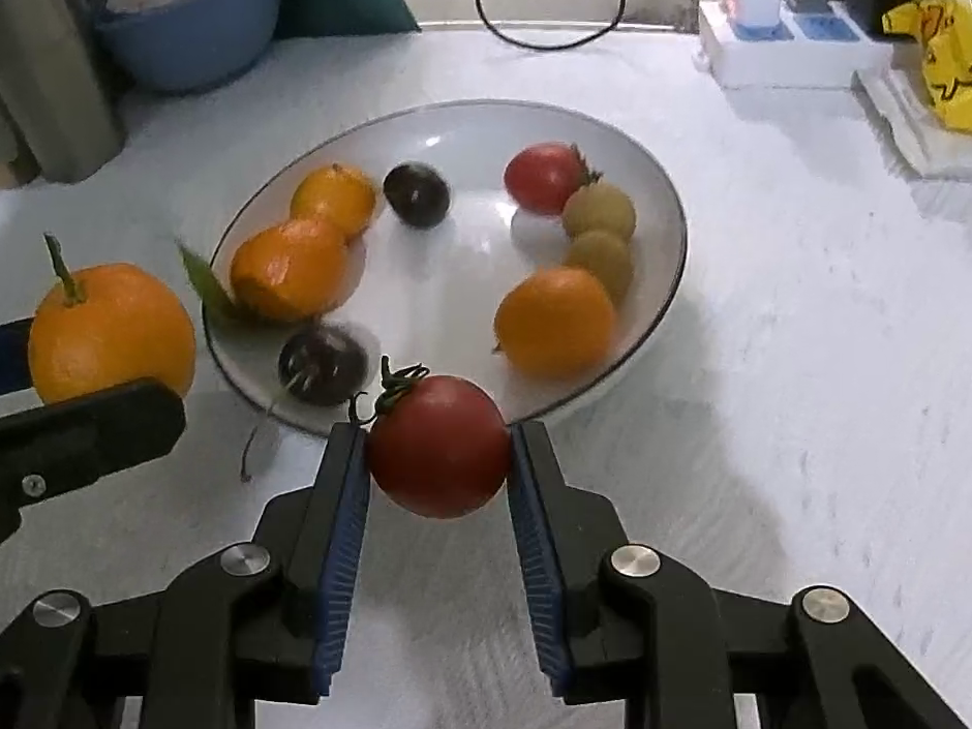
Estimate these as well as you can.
### If a pan meant to centre the steel cup went the wrong way, which edge of the view would the steel cup drift toward, left or right?
left

### Splitting the image down the middle and listing items per half, on which half's list, right or left, does the power strip appear?
right

### Does the steel cup fall short of being as close to the camera as the red tomato seen at x=438, y=448?
yes

### Suppose an object were set at the exact midpoint of the red tomato seen at x=438, y=448 and the steel cup. Would it show up right of the red tomato seen at x=438, y=448 in the image?
no

### In a left-right mirrored copy of this photo, which side shows the power strip, right or left?
left

### Which image half, right or left, should the arm drop a lid in so it is on the other side from the blue bowl seen at x=192, y=11?
right

